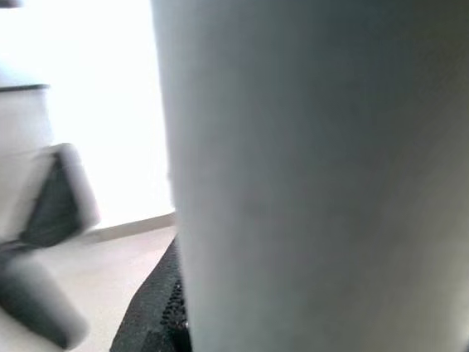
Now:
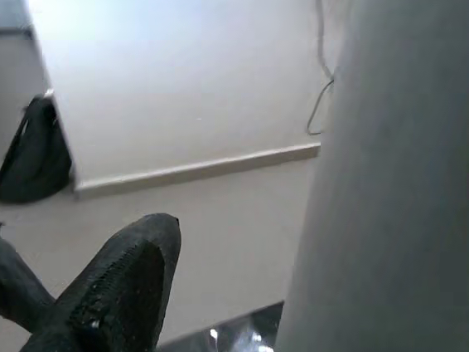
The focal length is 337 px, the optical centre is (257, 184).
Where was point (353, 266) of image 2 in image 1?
on the gripper
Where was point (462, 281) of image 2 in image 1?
on the gripper
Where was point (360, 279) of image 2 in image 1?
on the gripper
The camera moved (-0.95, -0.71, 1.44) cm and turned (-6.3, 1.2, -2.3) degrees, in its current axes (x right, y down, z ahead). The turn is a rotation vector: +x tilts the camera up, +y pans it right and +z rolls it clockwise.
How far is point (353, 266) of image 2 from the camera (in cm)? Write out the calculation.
In image 1: it moves with the camera, so can't triangulate
Estimated depth ≈ 5.7 cm
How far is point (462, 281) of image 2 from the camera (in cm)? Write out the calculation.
In image 1: it moves with the camera, so can't triangulate
Estimated depth ≈ 4.7 cm
